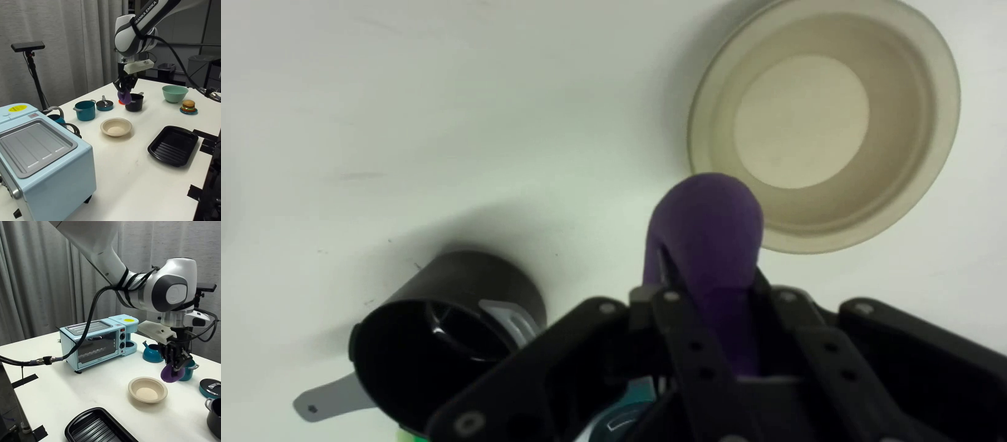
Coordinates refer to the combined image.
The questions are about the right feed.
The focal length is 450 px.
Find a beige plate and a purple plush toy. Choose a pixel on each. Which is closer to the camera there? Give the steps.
Beige plate: at (800, 121), depth ~ 30.0 cm
Purple plush toy: at (703, 224), depth ~ 15.3 cm
Compare the depths: 15.3 < 30.0
Answer: purple plush toy
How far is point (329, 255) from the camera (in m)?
0.357
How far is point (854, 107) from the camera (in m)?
0.295
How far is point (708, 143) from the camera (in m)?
0.279
